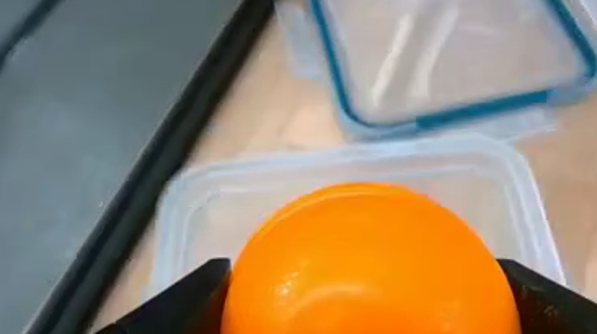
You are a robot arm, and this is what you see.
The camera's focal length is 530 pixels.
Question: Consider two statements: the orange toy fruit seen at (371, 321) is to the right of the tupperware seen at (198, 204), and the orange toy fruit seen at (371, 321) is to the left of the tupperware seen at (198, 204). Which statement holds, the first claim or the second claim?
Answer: The first claim

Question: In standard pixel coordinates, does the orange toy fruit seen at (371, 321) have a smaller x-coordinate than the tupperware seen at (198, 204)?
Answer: No

